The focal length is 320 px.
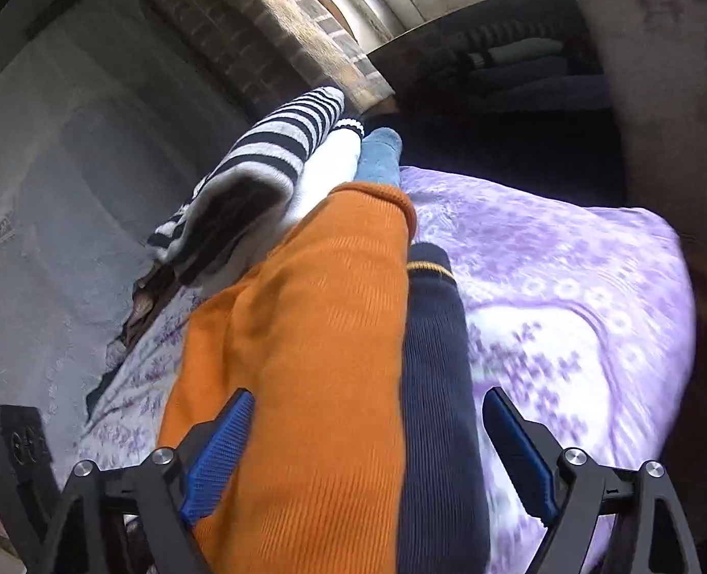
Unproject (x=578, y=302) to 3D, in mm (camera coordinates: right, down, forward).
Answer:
(124, 7, 143)

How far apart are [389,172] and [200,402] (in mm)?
272

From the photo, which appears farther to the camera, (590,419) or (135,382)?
(135,382)

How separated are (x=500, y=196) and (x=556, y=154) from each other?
28.1 cm

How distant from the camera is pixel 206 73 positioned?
69.0 centimetres

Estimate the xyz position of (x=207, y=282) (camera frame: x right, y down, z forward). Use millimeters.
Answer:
(-138, -6, 275)

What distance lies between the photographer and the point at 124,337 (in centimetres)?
73.6

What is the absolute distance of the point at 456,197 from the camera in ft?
0.830

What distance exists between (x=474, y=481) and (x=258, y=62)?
587 millimetres

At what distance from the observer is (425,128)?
1.795ft

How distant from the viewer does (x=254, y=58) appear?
0.408 meters

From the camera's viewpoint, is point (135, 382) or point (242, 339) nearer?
point (242, 339)

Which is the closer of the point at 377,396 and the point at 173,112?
the point at 377,396

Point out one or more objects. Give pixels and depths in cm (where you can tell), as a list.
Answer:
- folded orange knit garment [316, 316]: 10.0 cm
- dark bin [496, 60]: 41.3 cm
- dark navy garment [434, 367]
- purple floral bedsheet [573, 291]: 14.9 cm

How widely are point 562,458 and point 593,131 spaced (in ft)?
1.488

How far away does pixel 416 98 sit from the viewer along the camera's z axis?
0.519 metres

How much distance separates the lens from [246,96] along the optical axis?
48.8cm

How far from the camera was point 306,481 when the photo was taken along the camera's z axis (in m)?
0.067
